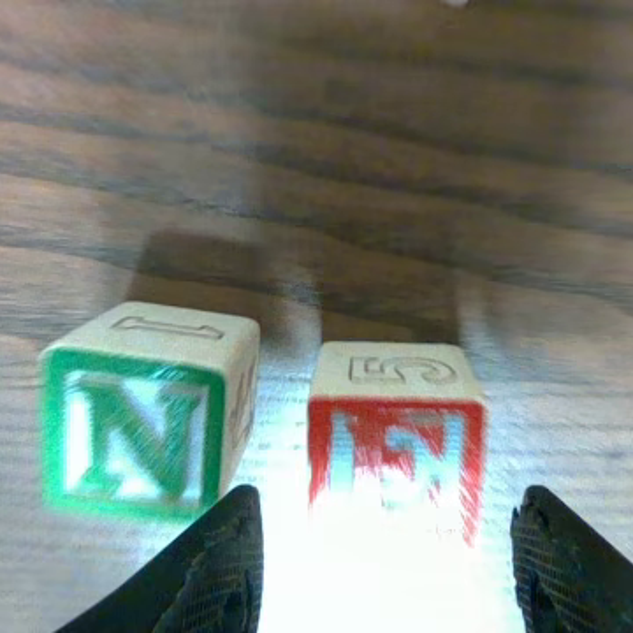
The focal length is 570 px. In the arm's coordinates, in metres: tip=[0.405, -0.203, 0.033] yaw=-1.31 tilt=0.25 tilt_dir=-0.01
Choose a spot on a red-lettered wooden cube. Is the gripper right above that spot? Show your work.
Red-lettered wooden cube: pixel (398, 401)
Going straight down, the gripper lands at: (376, 508)
Gap right in the picture ≈ 0.003 m
Gap up in the picture ≈ 0.020 m
Picture right, in the arm's axes = (cos(yaw), sin(yaw)) = (cos(-1.31), sin(-1.31)) = (0.258, -0.966)
Picture up, in the arm's axes = (-sin(yaw), cos(yaw)) = (0.966, 0.258)
Move = gap right * picture right + gap up * picture up = 0.003 * (0.258, -0.966) + 0.020 * (0.966, 0.258) = (0.020, 0.002) m
Target = tip + move = (0.405, -0.203) + (0.020, 0.002) = (0.425, -0.201) m
Distance to move = sqrt(0.020^2 + 0.002^2) = 0.02010 m
Lined up (within 0.02 m)? 0.02010 >= 0.02, so no
